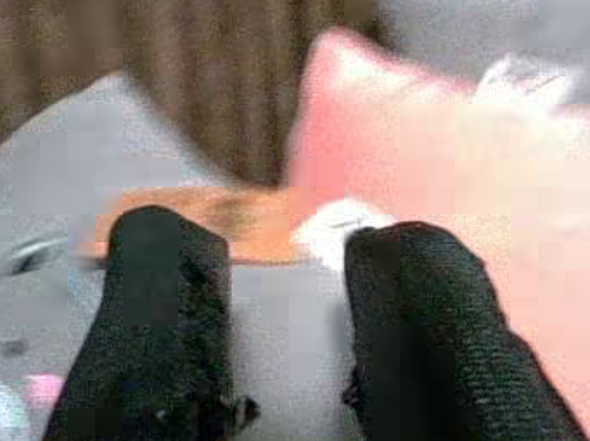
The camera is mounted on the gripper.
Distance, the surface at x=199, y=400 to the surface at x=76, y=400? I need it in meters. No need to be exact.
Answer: 0.01 m
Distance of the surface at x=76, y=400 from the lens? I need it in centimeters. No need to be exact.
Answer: 6 cm
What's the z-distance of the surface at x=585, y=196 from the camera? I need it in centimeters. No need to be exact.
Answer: 22 cm
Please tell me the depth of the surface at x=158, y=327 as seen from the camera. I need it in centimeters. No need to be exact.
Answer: 7 cm
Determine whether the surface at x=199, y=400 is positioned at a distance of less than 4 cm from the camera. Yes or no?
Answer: no
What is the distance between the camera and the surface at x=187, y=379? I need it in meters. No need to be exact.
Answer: 0.06 m
